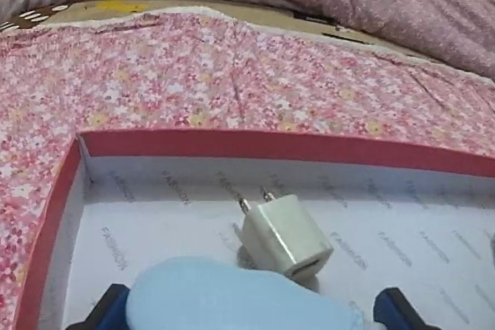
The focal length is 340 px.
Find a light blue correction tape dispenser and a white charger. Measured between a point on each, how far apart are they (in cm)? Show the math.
Light blue correction tape dispenser: at (200, 316), depth ≈ 9.9 cm
White charger: at (283, 240), depth ≈ 12.5 cm
Offset across the image ≈ 3.4 cm
Depth offset = 12.5 - 9.9 = 2.6 cm
Total distance = √(offset across the image² + depth offset²) = √(3.4² + 2.6²) = 4.3 cm
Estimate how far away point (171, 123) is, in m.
0.21
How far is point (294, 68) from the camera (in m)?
0.31
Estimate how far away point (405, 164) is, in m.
0.17
